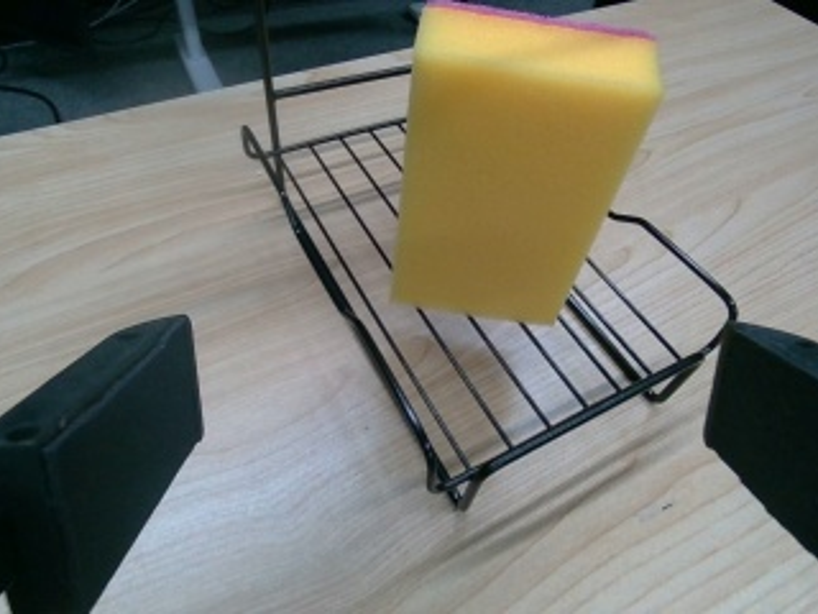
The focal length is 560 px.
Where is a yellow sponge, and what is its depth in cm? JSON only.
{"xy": [538, 90], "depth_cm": 15.1}
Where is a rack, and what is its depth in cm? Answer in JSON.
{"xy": [497, 385], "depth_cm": 25.5}
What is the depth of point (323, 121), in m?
0.361
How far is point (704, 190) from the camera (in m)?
0.351
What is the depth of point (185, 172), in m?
0.321
